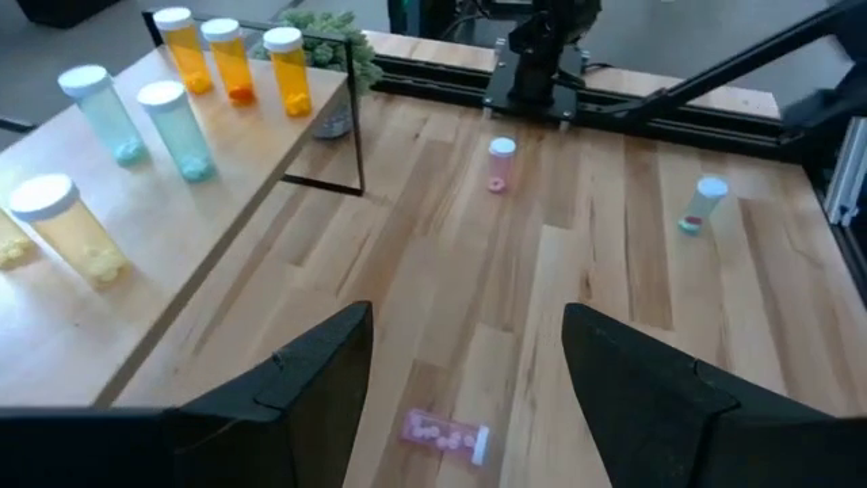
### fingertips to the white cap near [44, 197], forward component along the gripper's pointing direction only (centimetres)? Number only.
9.9

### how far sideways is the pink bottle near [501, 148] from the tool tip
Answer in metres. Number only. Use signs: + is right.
0.059

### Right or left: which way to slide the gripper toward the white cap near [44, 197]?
left

